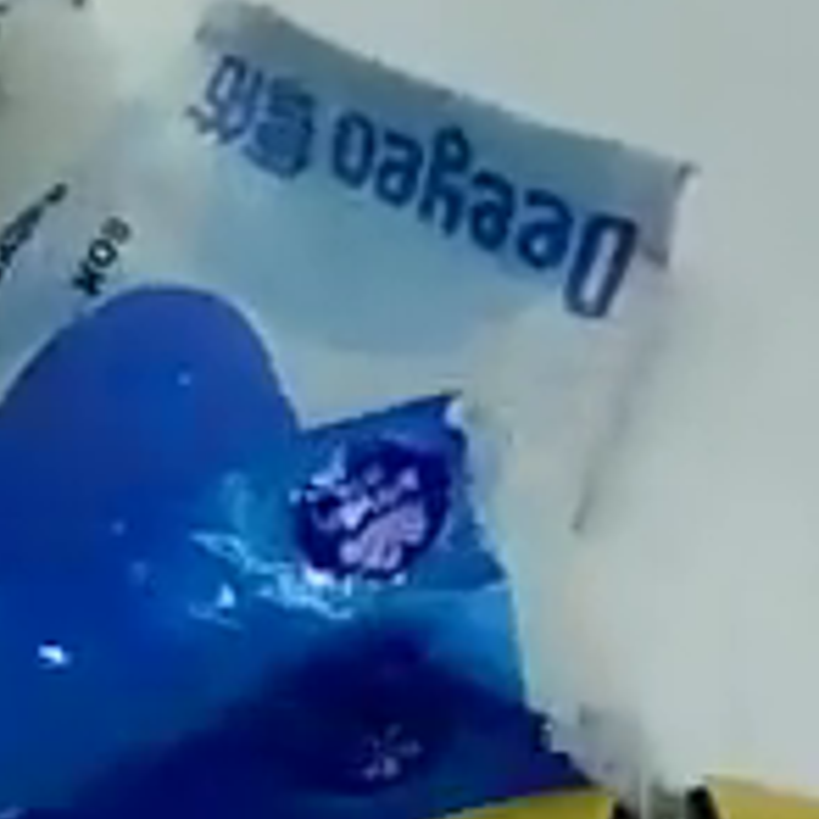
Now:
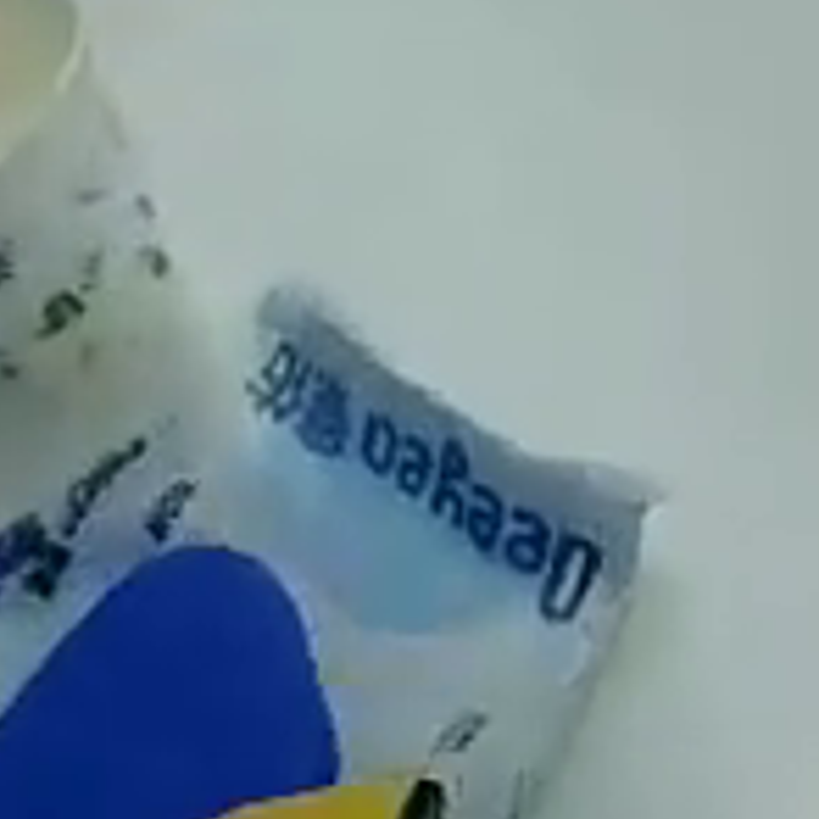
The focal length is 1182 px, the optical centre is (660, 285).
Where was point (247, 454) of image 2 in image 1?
[193, 182]
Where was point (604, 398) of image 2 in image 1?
[595, 97]
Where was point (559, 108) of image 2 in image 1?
out of view
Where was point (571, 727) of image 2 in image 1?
[608, 444]
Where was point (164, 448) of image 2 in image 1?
[91, 191]
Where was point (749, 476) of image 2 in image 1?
[769, 166]
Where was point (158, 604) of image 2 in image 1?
[92, 363]
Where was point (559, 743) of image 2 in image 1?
[598, 462]
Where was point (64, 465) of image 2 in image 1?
out of view
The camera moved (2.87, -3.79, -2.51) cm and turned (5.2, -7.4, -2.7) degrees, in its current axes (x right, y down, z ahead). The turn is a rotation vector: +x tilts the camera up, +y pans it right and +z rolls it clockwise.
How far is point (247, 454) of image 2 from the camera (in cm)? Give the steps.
Match in image 1: (193, 182)
Lens distortion: too large to triangulate
Depth ≈ 22.9 cm
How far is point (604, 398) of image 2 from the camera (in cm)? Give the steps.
Match in image 1: (595, 97)
Lens distortion: small
Corrected for the turn = (595, 97) rotated by (-5.2, 7.4, 2.7) degrees = (754, 206)
Disparity in y = 206 - 398 = -192 px
Pixels from centre = 206 - 285 = -79 px
Depth = (focal length × move down - pixels from centre × move ahead) / disparity = (1182 × (-3.79) - (-79) × (-2.51)) / (-192) = (-4479.78 - 198.29) / (-192) = -4678.07 / (-192) = 24.4 cm
